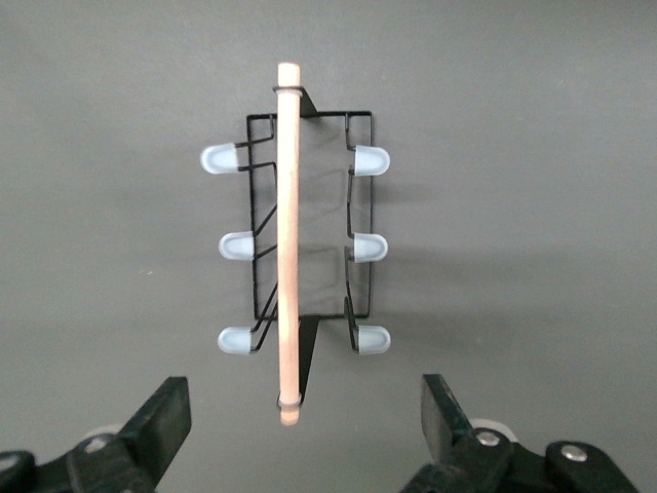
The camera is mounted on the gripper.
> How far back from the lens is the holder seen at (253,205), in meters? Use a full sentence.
Seen from the camera, the holder seen at (253,205) lies at a depth of 0.441m.
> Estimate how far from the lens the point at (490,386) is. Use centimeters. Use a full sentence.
Along the camera's viewing axis, the point at (490,386) is 47.8cm out.
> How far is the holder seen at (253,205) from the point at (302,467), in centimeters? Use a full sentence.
Going straight from the holder seen at (253,205) to the point at (302,467) covers 33.9cm.
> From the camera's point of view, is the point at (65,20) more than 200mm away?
yes
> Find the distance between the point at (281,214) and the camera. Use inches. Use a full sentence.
Along the camera's viewing axis, the point at (281,214) is 10.5in out.
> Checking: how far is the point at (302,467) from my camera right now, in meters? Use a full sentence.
The point at (302,467) sits 0.508m from the camera.
